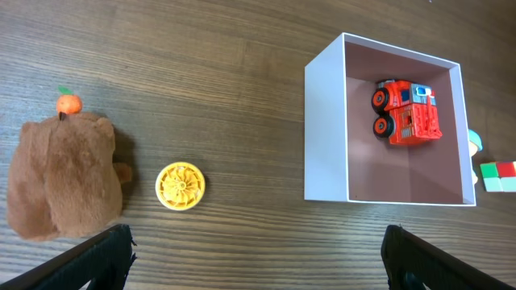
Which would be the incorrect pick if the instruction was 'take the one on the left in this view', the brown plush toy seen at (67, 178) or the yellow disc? the yellow disc
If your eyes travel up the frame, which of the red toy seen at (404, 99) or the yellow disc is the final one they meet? the red toy
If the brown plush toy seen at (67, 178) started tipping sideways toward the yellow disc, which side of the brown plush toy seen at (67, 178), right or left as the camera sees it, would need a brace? right
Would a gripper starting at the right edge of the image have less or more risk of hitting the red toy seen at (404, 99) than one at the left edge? more
